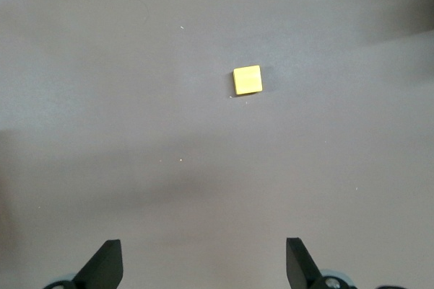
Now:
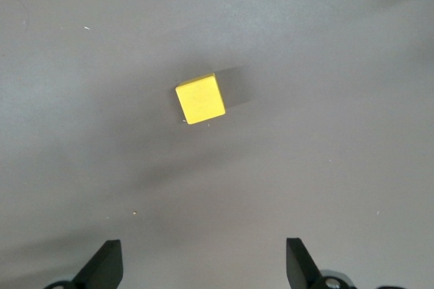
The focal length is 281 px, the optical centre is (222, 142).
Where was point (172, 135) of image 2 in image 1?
[221, 105]
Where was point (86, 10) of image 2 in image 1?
[184, 17]
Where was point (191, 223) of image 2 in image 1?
[220, 175]
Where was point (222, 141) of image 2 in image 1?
[254, 115]
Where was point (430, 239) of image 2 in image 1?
[395, 217]
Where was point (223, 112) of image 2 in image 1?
[260, 89]
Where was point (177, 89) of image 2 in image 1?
[235, 69]
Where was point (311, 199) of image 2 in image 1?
[310, 169]
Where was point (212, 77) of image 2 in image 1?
[258, 66]
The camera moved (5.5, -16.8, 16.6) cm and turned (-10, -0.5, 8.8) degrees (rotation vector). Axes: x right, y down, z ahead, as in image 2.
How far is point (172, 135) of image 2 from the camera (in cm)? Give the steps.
Match in image 1: (221, 105)
Lens distortion: small
With the camera's turn undone = (221, 105) rotated by (10, 0.5, -8.8) degrees = (214, 54)
Disparity in y = 54 - 135 = -81 px
Pixels from centre = 54 - 142 = -88 px
Depth = (focal length * move down - pixels from centre * move ahead) / disparity = (281 * (-16.8) - (-88) * 16.6) / (-81) = (-4720.8 - (-1460.8)) / (-81) = -3260 / (-81) = 40.2 cm
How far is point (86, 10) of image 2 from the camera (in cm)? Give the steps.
Match in image 1: (184, 17)
Lens distortion: small
With the camera's turn undone = (184, 17) rotated by (10, 0.5, -8.8) degrees = (158, -39)
Disparity in x = 158 - 86 = 72 px
Pixels from centre = 158 - 222 = -64 px
Depth = (focal length * move right - pixels from centre * move ahead) / disparity = (281 * 5.5 - (-64) * 16.6) / 72 = (1545.5 - (-1062.4)) / 72 = 2607.9 / 72 = 36.2 cm
